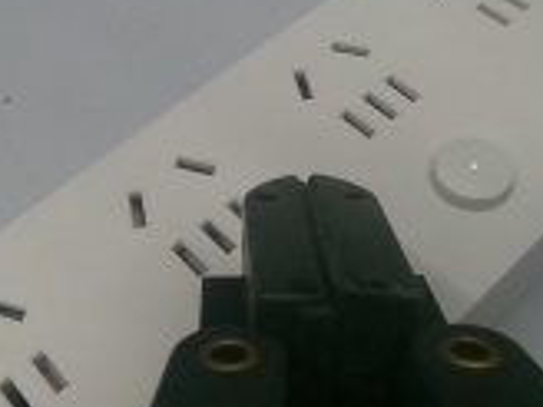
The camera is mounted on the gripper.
[request] Would you say the power strip at x=71, y=276 or the point at x=448, y=90 is farther from the camera? Use a full sentence.
[reply] In this photo, of the power strip at x=71, y=276 and the point at x=448, y=90, the more distant one is the point at x=448, y=90.
[request] Estimate the distance between the camera and the point at x=1, y=345. Use a full sentence.
[reply] The point at x=1, y=345 has a depth from the camera of 11.5 centimetres.
[request] Quick one: depth of the point at x=306, y=177? Use a full sentence.
[reply] The point at x=306, y=177 sits 13.2 centimetres from the camera.
[request] In terms of depth, which comes first from the camera: the point at x=273, y=239 or the point at x=193, y=64? Use a full sentence.
[reply] For the point at x=273, y=239 versus the point at x=193, y=64, closer to the camera is the point at x=273, y=239.
[request] Work out how far the point at x=230, y=372 is from the camera's viewpoint. Use a full sentence.
[reply] In this image, the depth of the point at x=230, y=372 is roughly 7.0 centimetres.
[request] How far away does the point at x=312, y=286 sit from the point where this was shot? Use a full sentence.
[reply] Looking through the camera, the point at x=312, y=286 is about 8.0 centimetres away.
